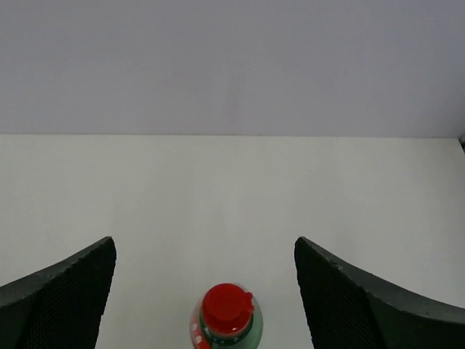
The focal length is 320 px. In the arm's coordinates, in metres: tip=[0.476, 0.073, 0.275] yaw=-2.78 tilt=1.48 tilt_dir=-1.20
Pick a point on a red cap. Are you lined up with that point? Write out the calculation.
Red cap: at (227, 307)
Spot straight below the gripper: (210, 281)
Gap right in the picture ≈ 0.009 m
Gap up in the picture ≈ -0.015 m
Picture right, in the arm's axes = (cos(yaw), sin(yaw)) = (cos(-2.78), sin(-2.78)) = (-0.935, -0.354)
Picture up, in the arm's axes = (-sin(yaw), cos(yaw)) = (0.354, -0.935)
Move = gap right * picture right + gap up * picture up = 0.009 * (-0.935, -0.354) + (-0.015) * (0.354, -0.935) = (-0.014, 0.011) m
New position = tip + move = (0.476, 0.073) + (-0.014, 0.011) = (0.462, 0.084) m
Distance to move = sqrt((-0.014)^2 + 0.011^2) = 0.018 m
Lined up (within 0.02 m)? 0.018 < 0.02, so yes
